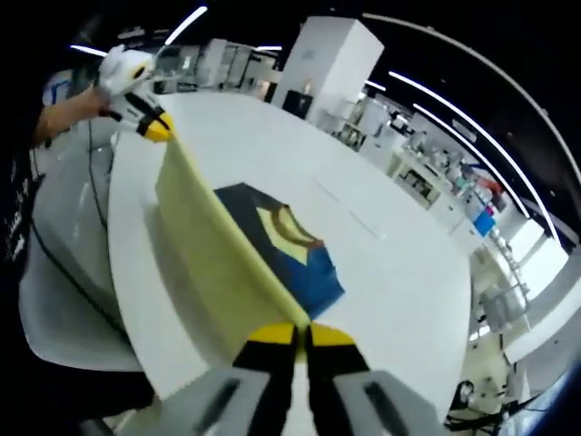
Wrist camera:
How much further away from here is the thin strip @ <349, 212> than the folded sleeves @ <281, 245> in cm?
~17.1 centimetres.
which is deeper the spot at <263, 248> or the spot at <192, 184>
The spot at <263, 248>.
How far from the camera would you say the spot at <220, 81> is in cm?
~360.7 centimetres.
